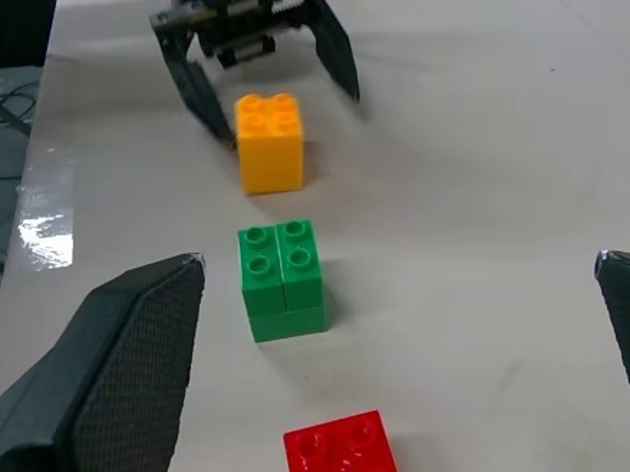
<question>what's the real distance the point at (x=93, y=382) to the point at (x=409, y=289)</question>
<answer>198 millimetres</answer>
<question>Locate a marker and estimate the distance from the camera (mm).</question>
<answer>I don't see a marker.</answer>
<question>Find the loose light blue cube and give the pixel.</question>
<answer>There isn't a loose light blue cube in this view.</answer>
